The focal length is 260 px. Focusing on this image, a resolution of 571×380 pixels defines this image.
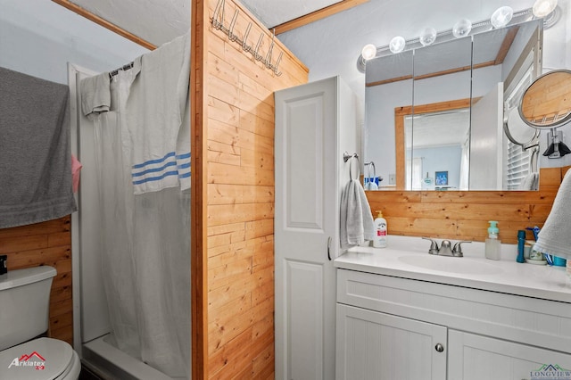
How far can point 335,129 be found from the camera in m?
1.37

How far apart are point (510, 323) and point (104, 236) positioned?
2.19 m

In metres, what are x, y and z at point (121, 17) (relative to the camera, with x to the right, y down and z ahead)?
(-1.14, -1.20, 1.81)

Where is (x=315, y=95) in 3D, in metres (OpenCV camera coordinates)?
(0.16, -0.52, 1.43)

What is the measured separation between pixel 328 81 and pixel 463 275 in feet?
3.67

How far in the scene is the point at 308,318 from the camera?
1439mm

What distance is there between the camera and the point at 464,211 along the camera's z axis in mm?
1488

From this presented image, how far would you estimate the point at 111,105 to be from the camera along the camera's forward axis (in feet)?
5.47

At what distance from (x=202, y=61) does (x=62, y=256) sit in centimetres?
162

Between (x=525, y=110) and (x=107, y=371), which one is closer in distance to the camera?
(x=525, y=110)

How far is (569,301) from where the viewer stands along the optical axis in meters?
0.91

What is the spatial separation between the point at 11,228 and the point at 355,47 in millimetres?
2410

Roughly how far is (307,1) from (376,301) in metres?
1.90

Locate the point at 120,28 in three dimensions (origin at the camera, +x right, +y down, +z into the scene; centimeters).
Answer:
(-121, -119, 191)

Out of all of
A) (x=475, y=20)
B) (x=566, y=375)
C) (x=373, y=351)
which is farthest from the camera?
(x=475, y=20)

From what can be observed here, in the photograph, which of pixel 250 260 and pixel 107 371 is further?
pixel 107 371

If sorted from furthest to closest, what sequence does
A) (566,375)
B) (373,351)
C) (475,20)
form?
1. (475,20)
2. (373,351)
3. (566,375)

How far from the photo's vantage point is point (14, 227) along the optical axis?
151cm

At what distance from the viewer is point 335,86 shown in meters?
1.36

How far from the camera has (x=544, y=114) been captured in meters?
1.32

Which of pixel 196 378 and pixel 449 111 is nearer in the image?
pixel 196 378

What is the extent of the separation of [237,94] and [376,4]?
120cm

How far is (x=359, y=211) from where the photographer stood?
138cm
